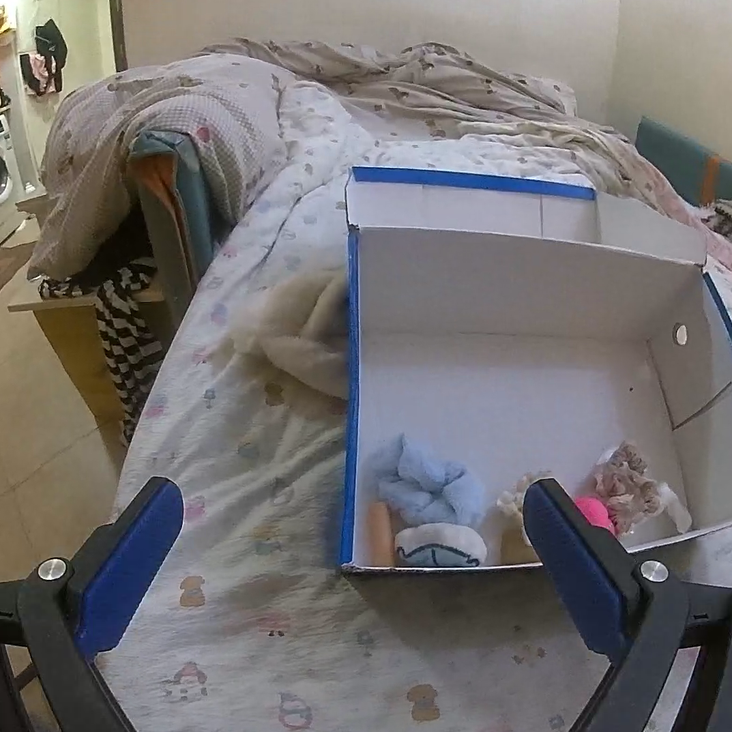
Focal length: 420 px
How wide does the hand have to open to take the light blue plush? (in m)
The light blue plush: about 0.052 meters.

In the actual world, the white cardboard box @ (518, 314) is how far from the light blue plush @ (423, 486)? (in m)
They're about 0.187 meters apart.

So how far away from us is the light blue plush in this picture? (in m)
Approximately 0.282 meters.

